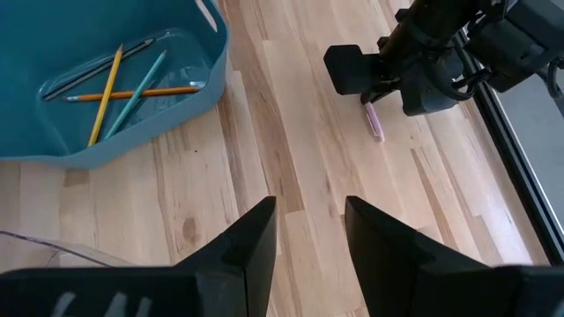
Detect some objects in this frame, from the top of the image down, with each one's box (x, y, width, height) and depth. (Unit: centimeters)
1. blue plastic bin: [0, 0, 228, 168]; 36.4 cm
2. black pencil: [43, 39, 111, 62]; 41.3 cm
3. yellow pencil: [88, 45, 34, 102]; 39.7 cm
4. teal pencil: [104, 50, 63, 90]; 41.3 cm
5. orange pencil: [63, 82, 141, 20]; 42.6 cm

